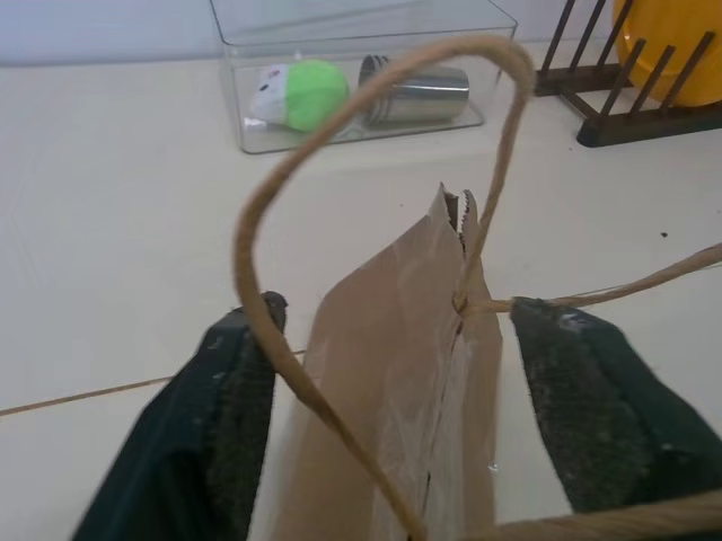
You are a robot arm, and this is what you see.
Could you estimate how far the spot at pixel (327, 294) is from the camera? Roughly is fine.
273 millimetres.
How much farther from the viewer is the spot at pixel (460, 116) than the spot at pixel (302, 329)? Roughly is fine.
173 millimetres.
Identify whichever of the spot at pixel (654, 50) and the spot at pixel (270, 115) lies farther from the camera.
The spot at pixel (654, 50).
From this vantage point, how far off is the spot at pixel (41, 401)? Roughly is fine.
235 millimetres.
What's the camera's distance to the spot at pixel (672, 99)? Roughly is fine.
422 millimetres.
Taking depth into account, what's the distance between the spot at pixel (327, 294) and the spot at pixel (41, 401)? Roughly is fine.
164 millimetres.
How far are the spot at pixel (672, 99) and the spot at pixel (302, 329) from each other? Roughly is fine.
422 millimetres.
